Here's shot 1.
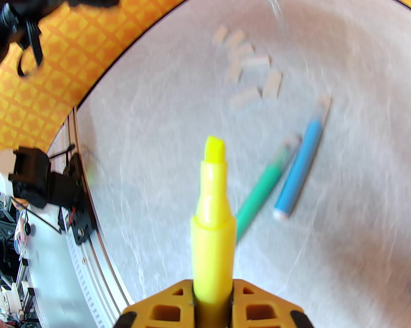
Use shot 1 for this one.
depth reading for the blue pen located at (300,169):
18.0cm
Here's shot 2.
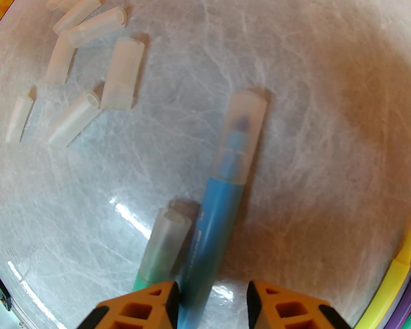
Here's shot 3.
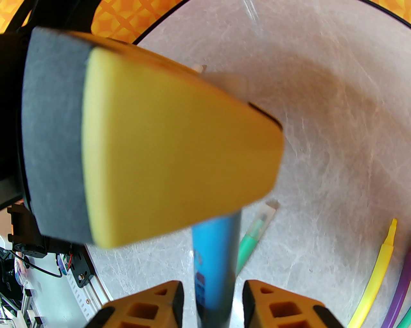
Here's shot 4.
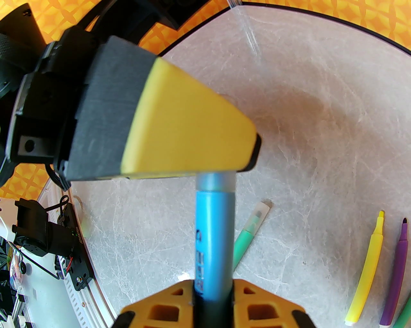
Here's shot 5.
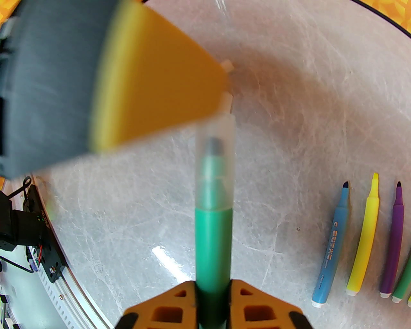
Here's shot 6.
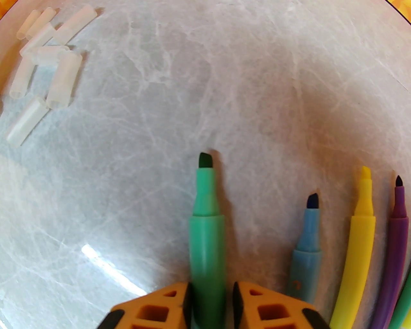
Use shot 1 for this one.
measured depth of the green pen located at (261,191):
19.2cm
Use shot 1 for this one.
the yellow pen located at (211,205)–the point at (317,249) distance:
14.3cm
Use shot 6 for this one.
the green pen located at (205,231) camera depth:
8.5cm
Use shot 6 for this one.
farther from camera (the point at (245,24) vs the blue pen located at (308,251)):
The point at (245,24)
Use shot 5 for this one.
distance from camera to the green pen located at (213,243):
7.8cm
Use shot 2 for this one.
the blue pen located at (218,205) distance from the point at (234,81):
5.6cm
